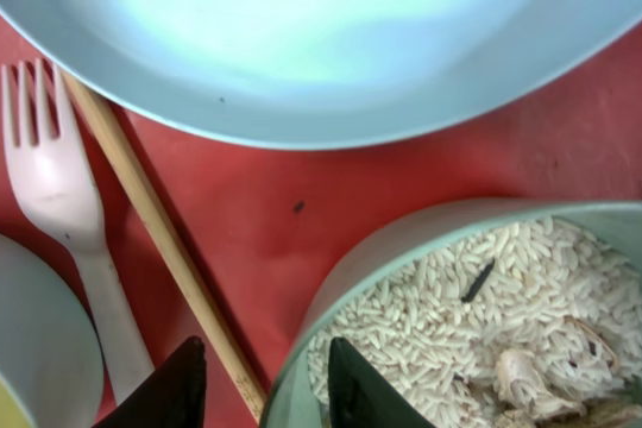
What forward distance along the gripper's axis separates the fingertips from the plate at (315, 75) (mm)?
33 mm
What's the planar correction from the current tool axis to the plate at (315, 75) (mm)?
right 13 mm, up 62 mm
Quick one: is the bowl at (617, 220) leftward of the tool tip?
nope
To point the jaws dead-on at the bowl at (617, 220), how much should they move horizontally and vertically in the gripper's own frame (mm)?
right 84 mm, up 32 mm
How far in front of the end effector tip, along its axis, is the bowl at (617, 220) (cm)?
1.1 cm
